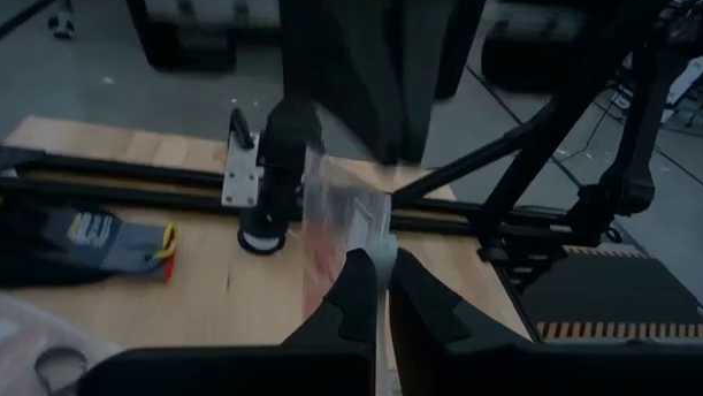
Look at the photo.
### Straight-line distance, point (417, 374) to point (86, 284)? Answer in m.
0.45m

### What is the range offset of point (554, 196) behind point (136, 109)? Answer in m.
0.44m

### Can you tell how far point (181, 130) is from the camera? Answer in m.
1.83m

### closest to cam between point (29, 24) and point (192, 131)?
Point (192, 131)

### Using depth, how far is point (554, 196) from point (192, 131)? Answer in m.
2.12m

